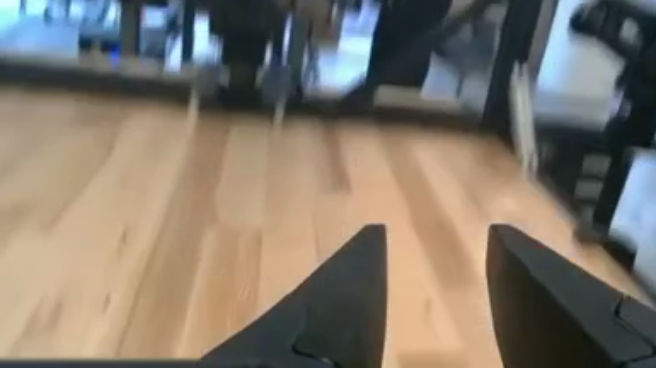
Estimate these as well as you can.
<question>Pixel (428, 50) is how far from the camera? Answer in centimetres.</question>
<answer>77.4 cm</answer>
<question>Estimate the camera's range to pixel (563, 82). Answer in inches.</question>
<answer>194.0 in</answer>
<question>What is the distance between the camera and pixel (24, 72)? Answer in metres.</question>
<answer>0.737 m</answer>
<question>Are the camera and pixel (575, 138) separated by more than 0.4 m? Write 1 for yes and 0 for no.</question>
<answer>1</answer>
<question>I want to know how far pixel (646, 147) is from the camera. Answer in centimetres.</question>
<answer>81.8 cm</answer>
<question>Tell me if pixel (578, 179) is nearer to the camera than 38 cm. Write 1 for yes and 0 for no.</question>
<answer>0</answer>
